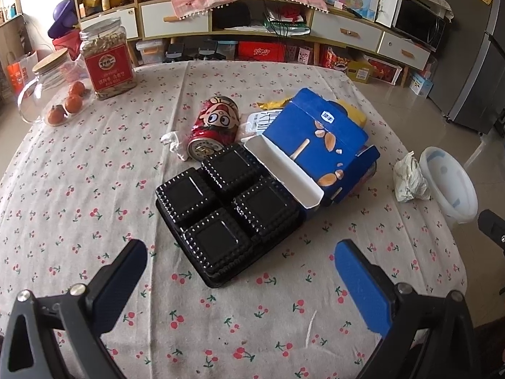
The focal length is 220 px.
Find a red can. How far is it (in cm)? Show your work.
Position in the image: (213, 131)
Opposite edges: (194, 123), (235, 135)
Apparent size = sqrt((235 - 194)^2 + (135 - 123)^2) = 43 px
Actual size: about 5.3 cm
Distance from the camera = focal length * actual size / apparent size = 220 * 5.3 / 43 = 27.1 cm
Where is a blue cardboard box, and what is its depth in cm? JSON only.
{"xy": [314, 131], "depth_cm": 20.6}
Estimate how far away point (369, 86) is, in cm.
116.0
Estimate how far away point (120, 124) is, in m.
0.32
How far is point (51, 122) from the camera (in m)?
0.31
